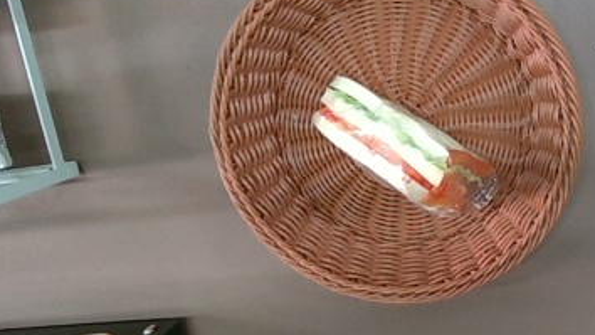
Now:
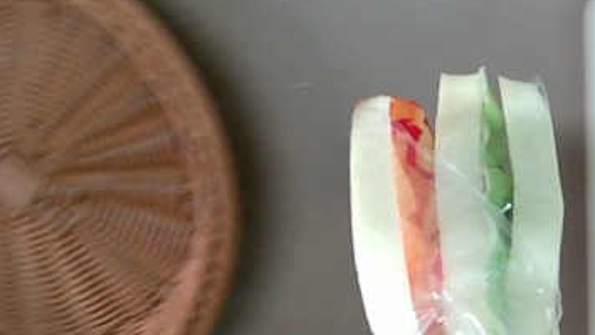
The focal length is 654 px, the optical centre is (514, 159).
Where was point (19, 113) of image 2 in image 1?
[408, 75]
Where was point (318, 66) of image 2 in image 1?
out of view
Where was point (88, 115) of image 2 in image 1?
[457, 74]
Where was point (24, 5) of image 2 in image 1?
out of view
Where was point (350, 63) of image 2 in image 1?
out of view
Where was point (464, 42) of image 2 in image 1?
out of view
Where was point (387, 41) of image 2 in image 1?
out of view
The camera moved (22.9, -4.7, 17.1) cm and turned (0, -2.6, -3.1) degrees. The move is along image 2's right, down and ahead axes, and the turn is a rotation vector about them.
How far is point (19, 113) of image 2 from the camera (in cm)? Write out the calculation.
In image 1: (408, 75)
Lens distortion: small
Without the rotation = (408, 75) rotated by (0, 2.6, 3.1) degrees = (443, 71)
Parallax in x = 443 - 19 = 424 px
Pixels from centre = 443 - 514 = -71 px
Depth = (focal length × move right - pixels from centre × move ahead) / parallax = (654 × 22.9 - (-71) × 17.1) / 424 = (14976.6 - (-1214.1)) / 424 = 16190.7 / 424 = 38.2 cm
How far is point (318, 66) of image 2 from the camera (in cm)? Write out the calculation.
In image 1: out of view, so can't triangulate
Depth ≈ 38.3 cm
